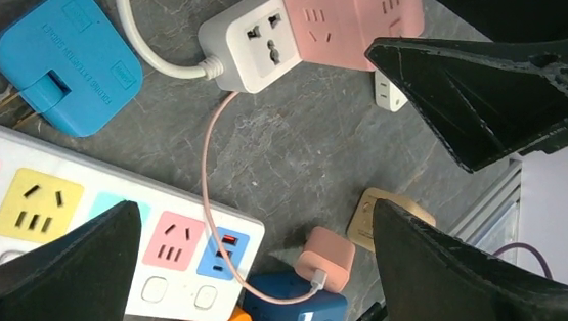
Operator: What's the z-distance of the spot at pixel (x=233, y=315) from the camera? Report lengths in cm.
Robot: 32.3 cm
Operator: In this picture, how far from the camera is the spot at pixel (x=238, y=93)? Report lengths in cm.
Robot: 31.4 cm
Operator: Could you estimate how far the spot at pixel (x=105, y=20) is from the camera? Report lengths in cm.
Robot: 22.4 cm
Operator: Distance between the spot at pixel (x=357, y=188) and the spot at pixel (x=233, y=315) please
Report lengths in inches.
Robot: 7.1 in
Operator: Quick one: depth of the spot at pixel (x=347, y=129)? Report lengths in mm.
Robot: 409 mm
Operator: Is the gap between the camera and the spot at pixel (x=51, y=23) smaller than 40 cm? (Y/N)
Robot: Y
